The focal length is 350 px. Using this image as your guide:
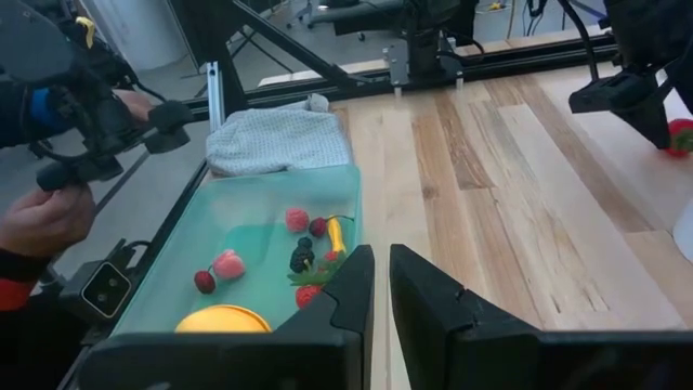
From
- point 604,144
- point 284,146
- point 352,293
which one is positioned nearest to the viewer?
point 352,293

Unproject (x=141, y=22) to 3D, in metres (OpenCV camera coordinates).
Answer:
(-2.040, -1.724, 3.442)

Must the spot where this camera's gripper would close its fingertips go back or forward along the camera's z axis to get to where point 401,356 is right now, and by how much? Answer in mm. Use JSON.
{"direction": "forward", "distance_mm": 171}

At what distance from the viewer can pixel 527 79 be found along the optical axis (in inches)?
23.47

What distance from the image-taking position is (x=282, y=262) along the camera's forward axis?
0.38 metres

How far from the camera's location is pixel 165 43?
11.820ft

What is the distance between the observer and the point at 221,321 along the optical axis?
0.988 feet

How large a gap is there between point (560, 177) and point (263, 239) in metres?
0.35

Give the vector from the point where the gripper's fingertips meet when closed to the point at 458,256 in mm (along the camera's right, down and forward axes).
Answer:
(99, 40, 235)

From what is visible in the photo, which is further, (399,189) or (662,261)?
(399,189)

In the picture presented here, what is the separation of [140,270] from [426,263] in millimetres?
408

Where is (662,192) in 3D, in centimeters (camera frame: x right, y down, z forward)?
(32.6, -0.4, 36.0)

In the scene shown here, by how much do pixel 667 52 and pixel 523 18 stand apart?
129.0cm

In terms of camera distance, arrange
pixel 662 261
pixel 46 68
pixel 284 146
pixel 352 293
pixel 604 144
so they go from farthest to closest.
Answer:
pixel 284 146 → pixel 604 144 → pixel 662 261 → pixel 46 68 → pixel 352 293

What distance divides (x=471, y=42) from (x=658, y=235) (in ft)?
1.69

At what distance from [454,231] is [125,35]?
13.758 ft

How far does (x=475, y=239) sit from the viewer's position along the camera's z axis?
0.36 meters

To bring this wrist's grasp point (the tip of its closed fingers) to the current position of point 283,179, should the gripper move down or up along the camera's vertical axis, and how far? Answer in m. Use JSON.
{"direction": "up", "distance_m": 0.038}

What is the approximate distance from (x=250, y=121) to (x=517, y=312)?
1.558 ft

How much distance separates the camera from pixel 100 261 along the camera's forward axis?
35.4 centimetres

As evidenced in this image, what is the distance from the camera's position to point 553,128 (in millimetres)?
476

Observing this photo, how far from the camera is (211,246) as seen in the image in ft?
1.34

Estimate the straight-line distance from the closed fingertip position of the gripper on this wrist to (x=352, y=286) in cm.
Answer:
3.6

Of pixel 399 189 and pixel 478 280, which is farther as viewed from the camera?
pixel 399 189

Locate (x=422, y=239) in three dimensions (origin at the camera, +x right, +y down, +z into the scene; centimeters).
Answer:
(7.9, 4.6, 36.9)

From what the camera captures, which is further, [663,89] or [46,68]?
[663,89]

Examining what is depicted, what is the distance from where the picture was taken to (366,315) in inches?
2.54
